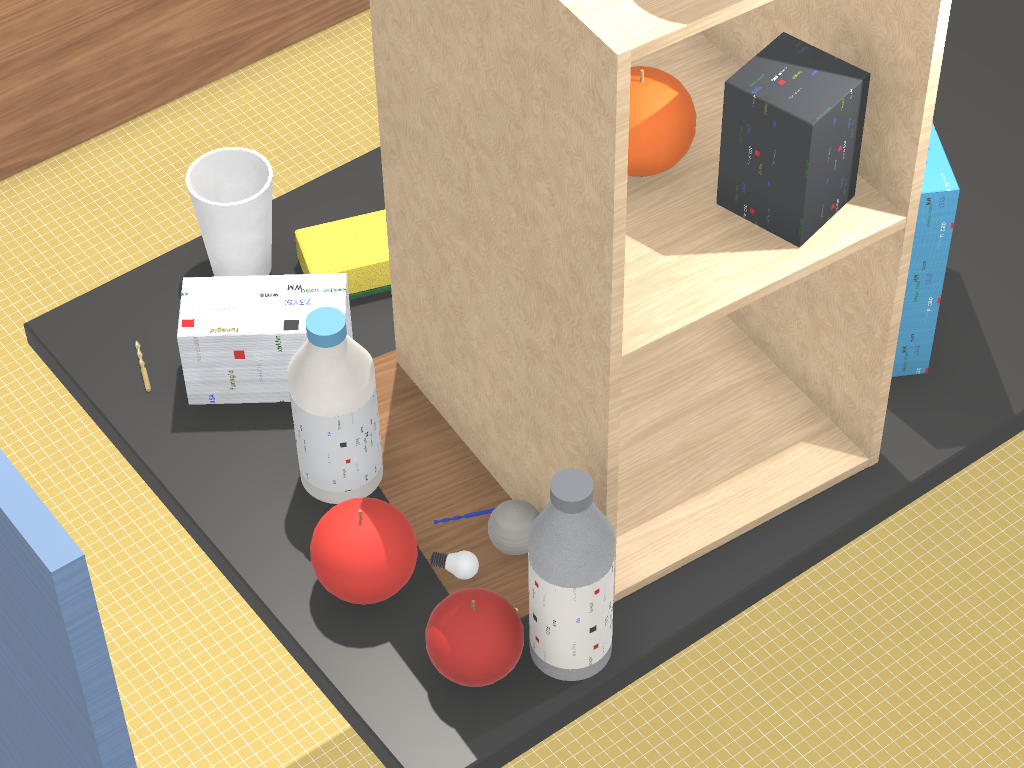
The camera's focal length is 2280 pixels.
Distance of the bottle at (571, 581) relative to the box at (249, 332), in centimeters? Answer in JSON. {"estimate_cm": 38}
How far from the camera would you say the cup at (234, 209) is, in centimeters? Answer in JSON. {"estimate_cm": 188}
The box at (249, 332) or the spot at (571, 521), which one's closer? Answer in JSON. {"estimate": "spot at (571, 521)"}
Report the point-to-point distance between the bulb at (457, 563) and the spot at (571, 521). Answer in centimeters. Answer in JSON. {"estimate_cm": 19}
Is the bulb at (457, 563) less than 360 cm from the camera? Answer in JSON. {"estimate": true}
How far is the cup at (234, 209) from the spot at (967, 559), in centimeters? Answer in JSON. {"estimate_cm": 122}
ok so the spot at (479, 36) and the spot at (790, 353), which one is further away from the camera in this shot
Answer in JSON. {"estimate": "spot at (790, 353)"}
